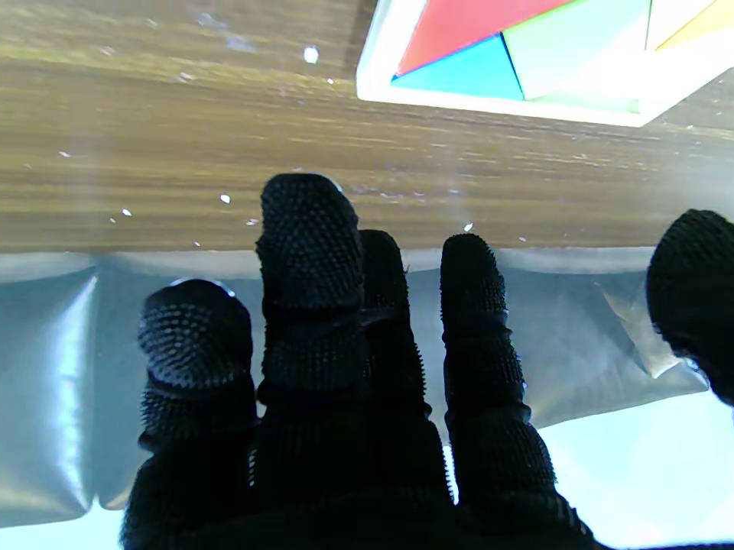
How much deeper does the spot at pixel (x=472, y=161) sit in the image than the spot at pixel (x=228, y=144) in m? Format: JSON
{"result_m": 0.047}
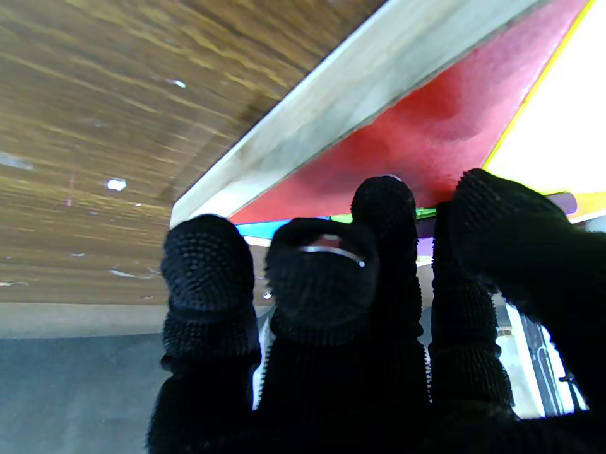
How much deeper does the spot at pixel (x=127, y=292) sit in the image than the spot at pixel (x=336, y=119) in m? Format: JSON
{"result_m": 0.227}
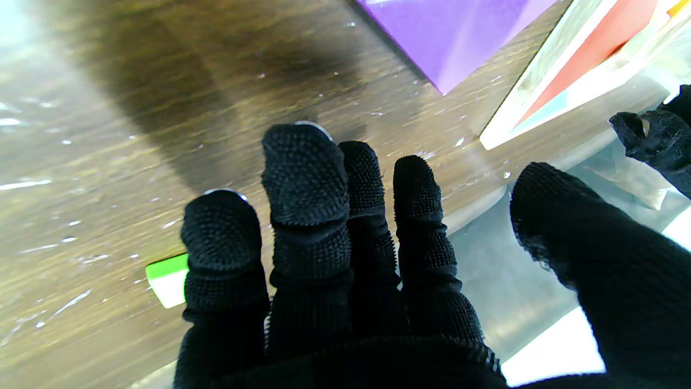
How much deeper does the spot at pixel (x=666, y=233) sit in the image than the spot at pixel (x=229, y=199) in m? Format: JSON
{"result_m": 0.469}
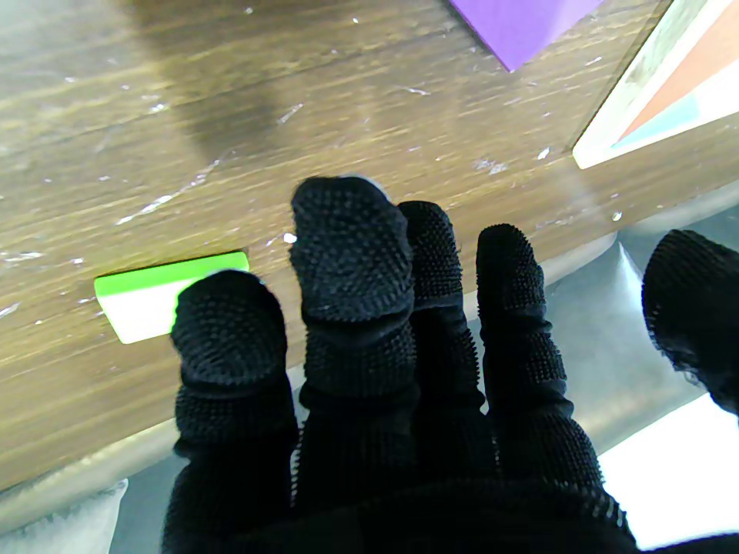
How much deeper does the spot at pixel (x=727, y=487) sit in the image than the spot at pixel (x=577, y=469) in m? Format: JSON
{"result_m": 0.328}
